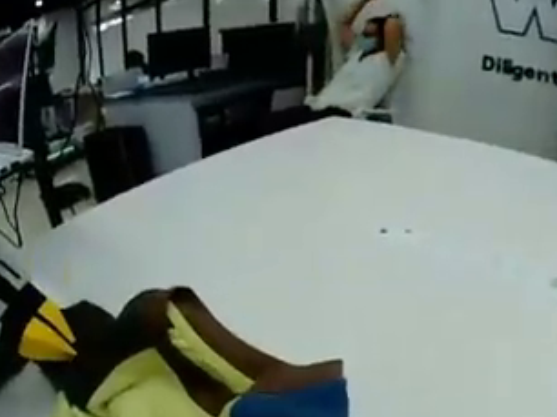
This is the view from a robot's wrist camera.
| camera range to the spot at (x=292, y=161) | 30.6 inches |
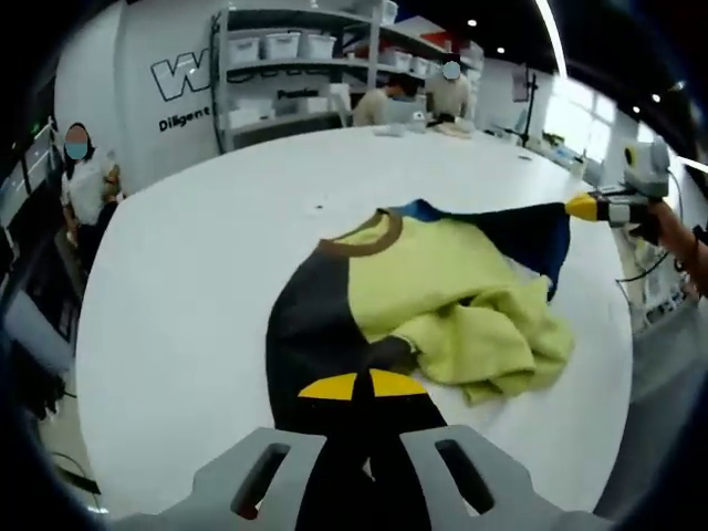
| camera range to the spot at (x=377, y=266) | 10.6 inches |
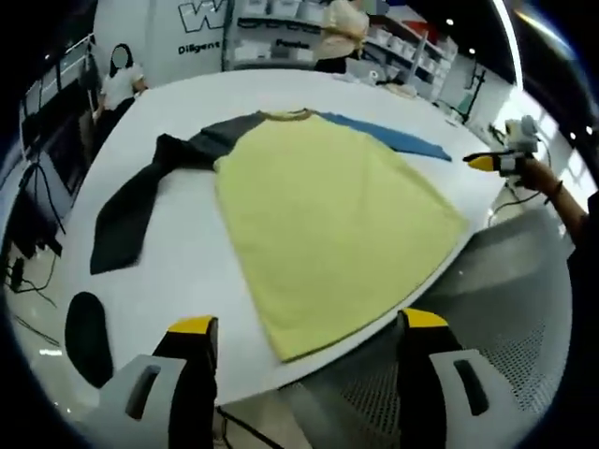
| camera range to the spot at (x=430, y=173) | 14.7 inches |
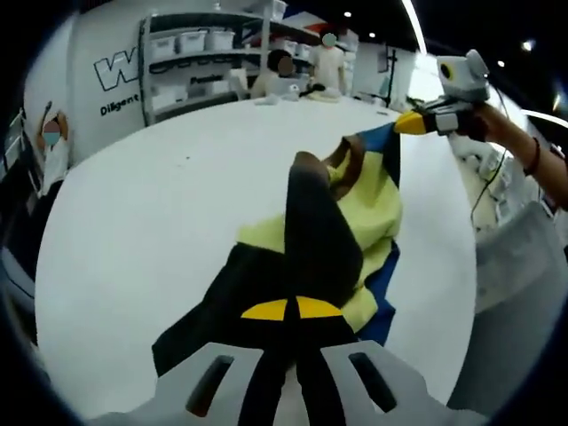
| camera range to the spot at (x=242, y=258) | 6.9 inches |
